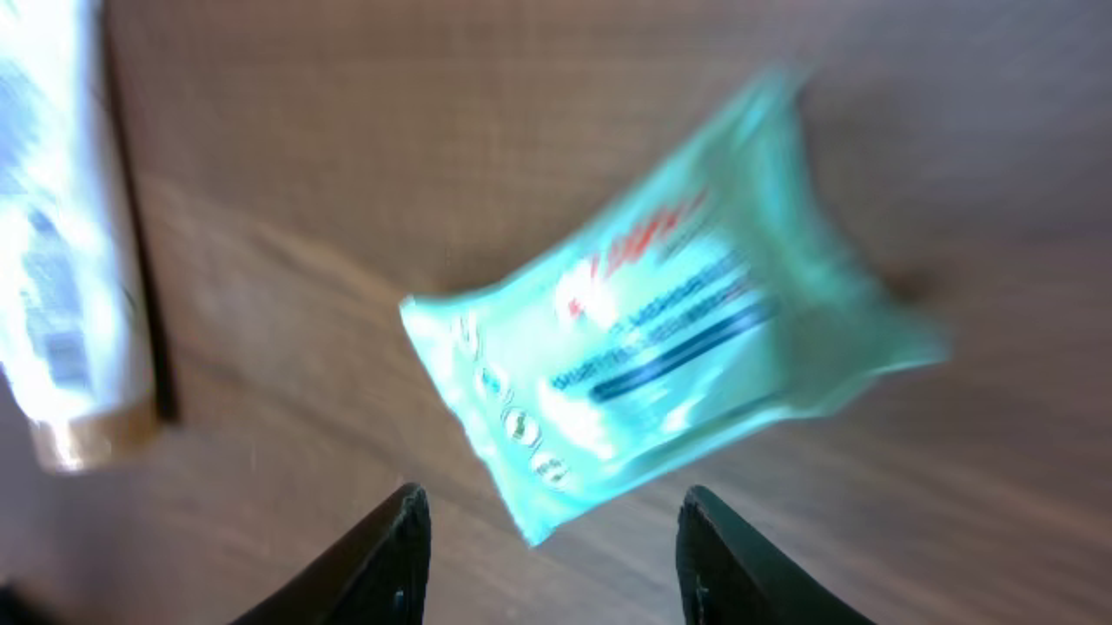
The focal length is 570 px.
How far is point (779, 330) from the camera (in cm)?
13.3
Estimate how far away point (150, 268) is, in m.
0.270
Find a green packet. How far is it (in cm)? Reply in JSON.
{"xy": [701, 323], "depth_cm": 13.3}
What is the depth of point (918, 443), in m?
0.142
